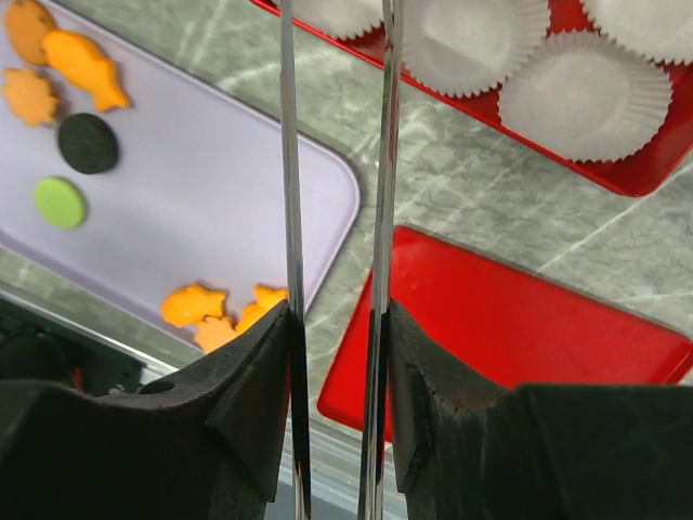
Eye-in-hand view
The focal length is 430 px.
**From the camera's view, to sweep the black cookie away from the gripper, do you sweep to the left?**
yes

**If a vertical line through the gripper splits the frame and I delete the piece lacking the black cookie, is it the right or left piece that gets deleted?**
right

